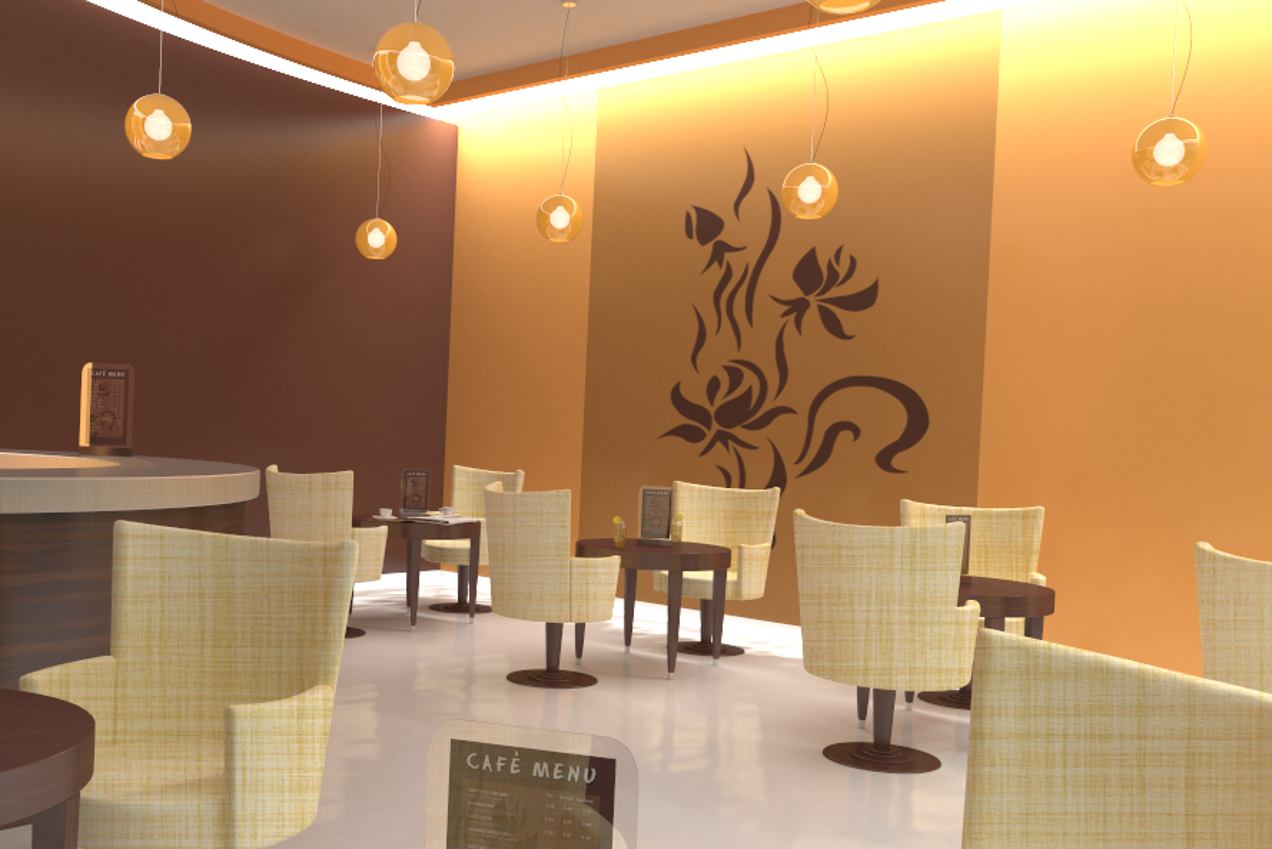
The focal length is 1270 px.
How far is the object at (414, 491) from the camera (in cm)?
843.2
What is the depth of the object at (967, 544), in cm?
584.5
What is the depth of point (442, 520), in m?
8.200
